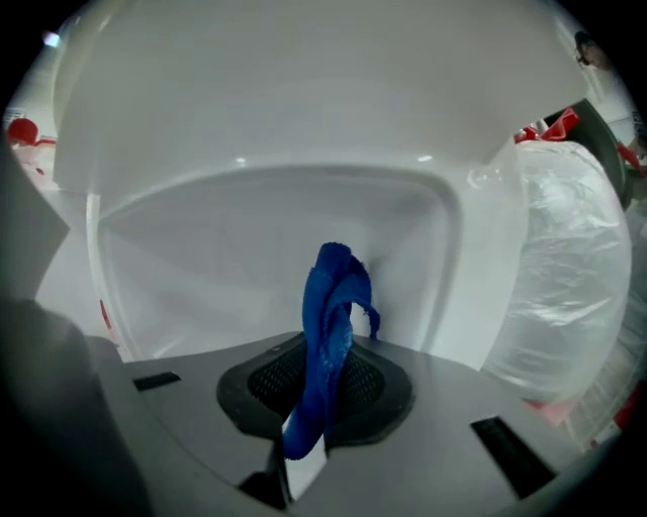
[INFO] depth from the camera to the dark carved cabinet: not in the image
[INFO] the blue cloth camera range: 9.1 cm
